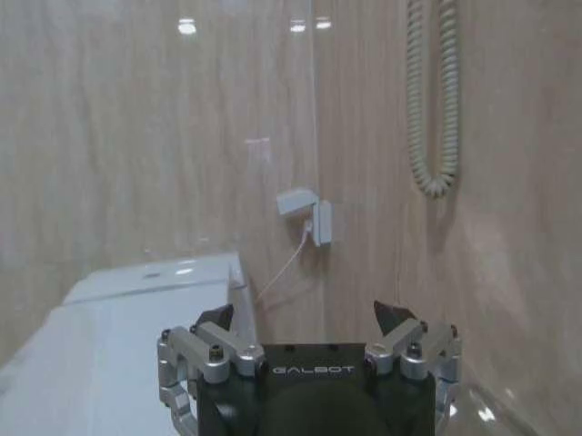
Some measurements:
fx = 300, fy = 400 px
Check if pixel <462, 63> is closer to camera than pixel <562, 236>. Answer yes or no.

No.

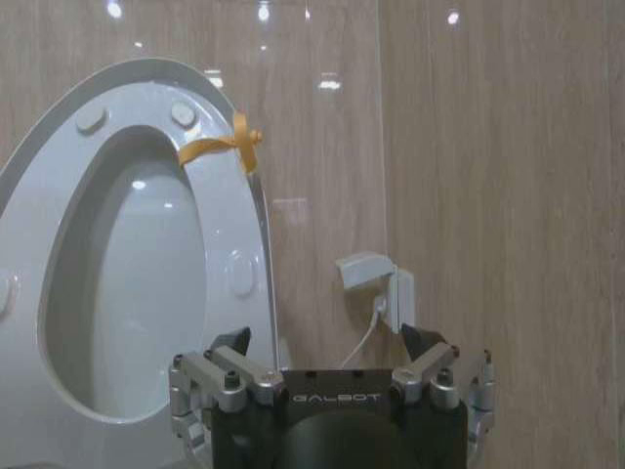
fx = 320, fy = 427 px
Check if pixel <207, 62> is closer to camera than pixel <553, 338>. Answer yes or no.

No.

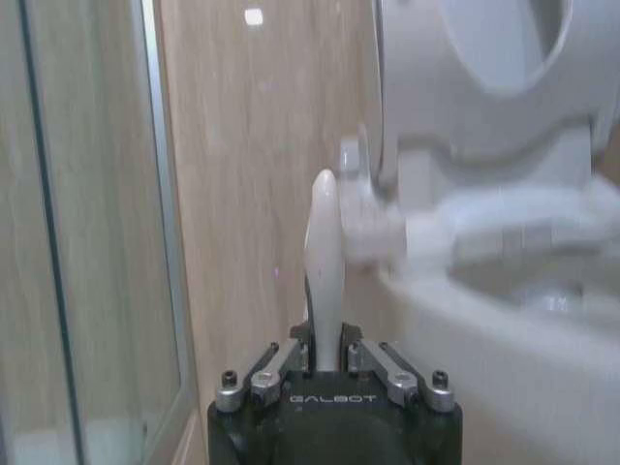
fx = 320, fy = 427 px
Check if pixel <267, 313> is closer to camera than pixel <510, 218>. Answer yes or no.

No.

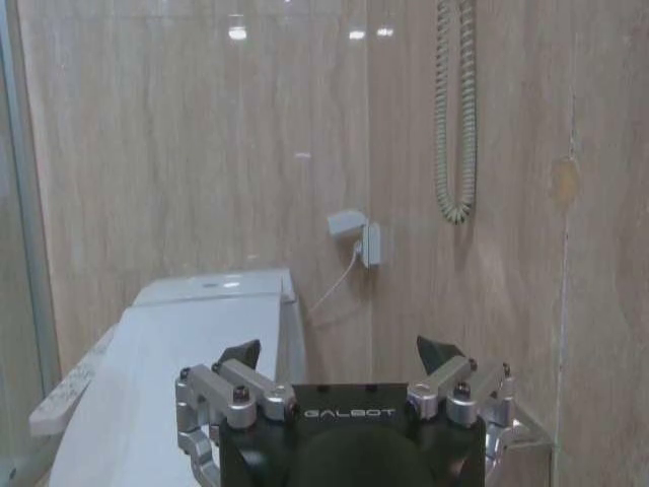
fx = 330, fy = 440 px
Check if pixel <306, 299> is closer to camera than pixel <615, 38>. Answer yes or no.

No.

